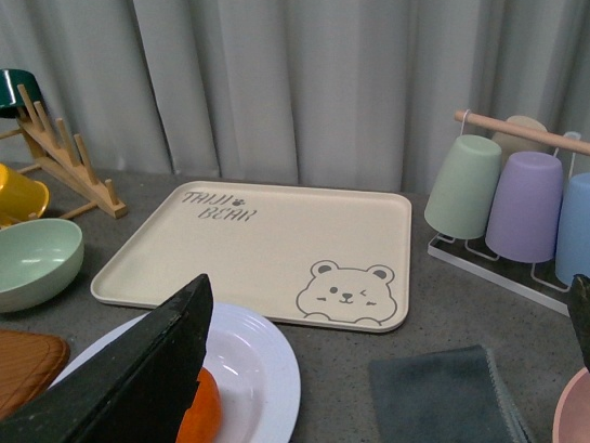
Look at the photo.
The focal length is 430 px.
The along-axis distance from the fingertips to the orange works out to 11.7 cm.
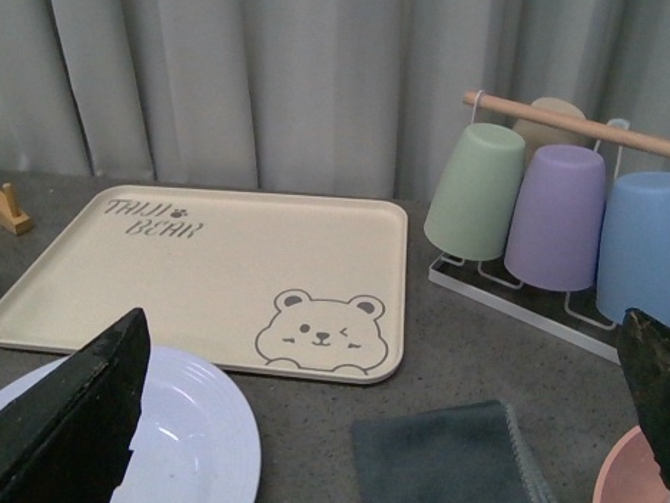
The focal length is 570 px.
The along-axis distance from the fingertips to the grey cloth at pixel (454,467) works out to 16.8 cm.
